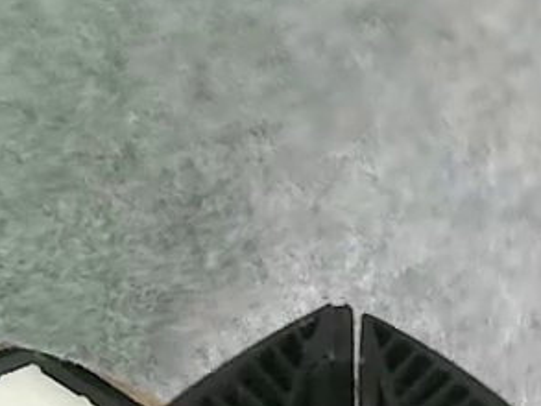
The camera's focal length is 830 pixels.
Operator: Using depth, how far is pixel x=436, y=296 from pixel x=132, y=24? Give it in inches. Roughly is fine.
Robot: 4 inches
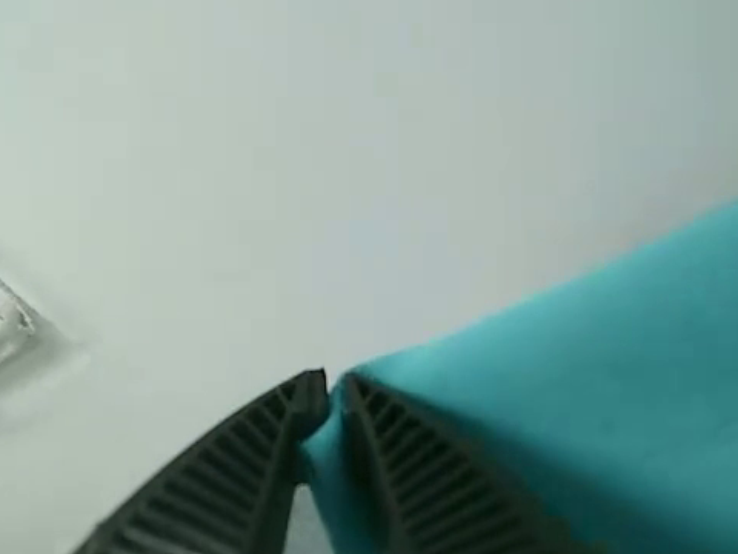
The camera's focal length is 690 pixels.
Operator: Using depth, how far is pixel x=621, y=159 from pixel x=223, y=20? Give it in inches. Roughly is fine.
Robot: 13 inches
